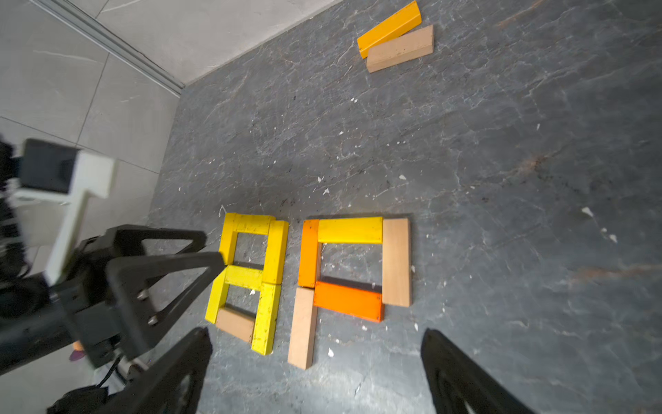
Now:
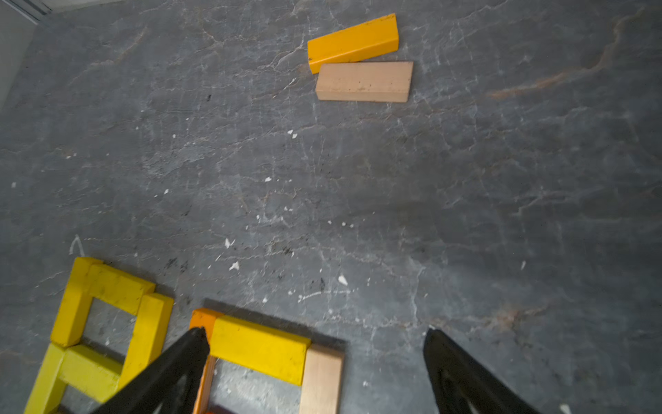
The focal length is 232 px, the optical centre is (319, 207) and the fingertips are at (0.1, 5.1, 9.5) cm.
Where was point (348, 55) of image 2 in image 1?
[386, 37]
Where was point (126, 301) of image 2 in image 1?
[260, 227]
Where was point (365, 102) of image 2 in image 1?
[403, 63]
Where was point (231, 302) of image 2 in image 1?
[327, 213]
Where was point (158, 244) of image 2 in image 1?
[274, 194]
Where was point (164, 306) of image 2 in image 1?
[285, 225]
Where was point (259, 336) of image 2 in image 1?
[349, 220]
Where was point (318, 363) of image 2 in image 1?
[392, 224]
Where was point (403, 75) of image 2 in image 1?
[427, 34]
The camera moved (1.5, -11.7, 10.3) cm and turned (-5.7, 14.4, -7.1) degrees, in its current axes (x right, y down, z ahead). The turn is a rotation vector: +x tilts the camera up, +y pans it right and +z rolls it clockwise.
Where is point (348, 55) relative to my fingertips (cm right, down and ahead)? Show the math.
Same point in image 1: (386, 37)
Lens distortion: small, but non-square pixels can throw off triangulation
Depth ≈ 23.4 cm
Right of the camera ≈ 2.9 cm
Down from the camera ≈ -14.3 cm
From the fingertips = (right, down, depth) - fingertips = (2.9, -14.3, 23.4) - (0.1, 5.1, 9.5) = (2.8, -19.4, 13.9) cm
Between the fingers? no
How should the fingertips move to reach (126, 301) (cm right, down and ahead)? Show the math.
Same point in image 1: (260, 227)
Lens distortion: small
Corrected for the turn = (260, 227) rotated by (5.7, -14.4, 7.1) degrees = (192, 193)
Disparity in y = 193 - 301 = -108 px
Pixels from centre = 193 - 207 = -14 px
Depth = (focal length · move down - pixels from centre · move ahead) / disparity = (232 · (-11.7) - (-14) · 10.3) / (-108) = (-2714.4 - (-144.2)) / (-108) = -2570.2 / (-108) = 23.8 cm
Right of the camera ≈ -19.9 cm
Down from the camera ≈ 9.0 cm
From the fingertips = (right, down, depth) - fingertips = (-19.9, 9.0, 23.8) - (0.1, 5.1, 9.5) = (-20.0, 3.9, 14.3) cm
Between the fingers? no
